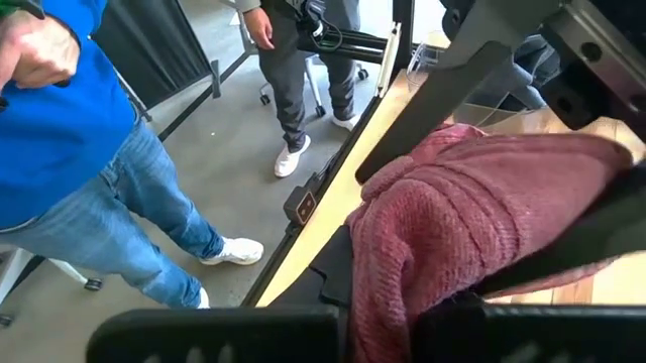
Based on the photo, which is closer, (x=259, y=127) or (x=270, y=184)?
(x=270, y=184)

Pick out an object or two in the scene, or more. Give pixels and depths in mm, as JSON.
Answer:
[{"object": "fabric", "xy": [454, 222], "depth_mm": 72}]

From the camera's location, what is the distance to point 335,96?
161.5 centimetres

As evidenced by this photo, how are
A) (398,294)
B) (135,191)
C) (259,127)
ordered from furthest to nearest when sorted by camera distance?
(259,127), (135,191), (398,294)

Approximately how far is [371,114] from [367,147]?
0.303 feet

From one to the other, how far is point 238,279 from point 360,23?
1.12 meters

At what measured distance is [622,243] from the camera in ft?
0.26

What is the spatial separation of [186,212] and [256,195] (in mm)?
641

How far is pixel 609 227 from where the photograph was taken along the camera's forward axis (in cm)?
8.0

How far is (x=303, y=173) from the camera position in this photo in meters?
1.72

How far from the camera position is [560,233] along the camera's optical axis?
0.08 meters

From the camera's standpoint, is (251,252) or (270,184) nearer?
(251,252)

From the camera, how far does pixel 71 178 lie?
57.8cm

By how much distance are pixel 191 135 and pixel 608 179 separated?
2183 millimetres

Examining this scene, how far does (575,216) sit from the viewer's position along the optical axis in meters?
0.08

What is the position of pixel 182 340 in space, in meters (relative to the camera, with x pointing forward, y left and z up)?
(0.035, 0.016, -0.017)

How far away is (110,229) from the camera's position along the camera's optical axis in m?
0.75

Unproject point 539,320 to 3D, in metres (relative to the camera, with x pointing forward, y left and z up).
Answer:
(0.035, -0.022, -0.015)
